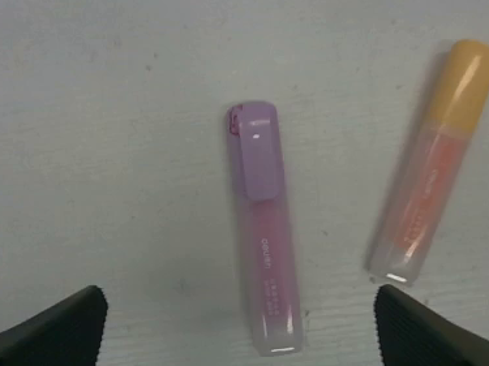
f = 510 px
Input: An instruction says 'move ___ from the lilac highlighter @ (254, 145) to reach the orange highlighter @ (416, 205)' in the camera's view. Which word would make it wrong, right or left?
(A) right
(B) left
Output: B
Input: Between the claim that the lilac highlighter @ (254, 145) is further left than the orange highlighter @ (416, 205) and the claim that the orange highlighter @ (416, 205) is further left than the lilac highlighter @ (254, 145), which is correct, the first claim or the second claim?
(A) the second claim
(B) the first claim
Output: B
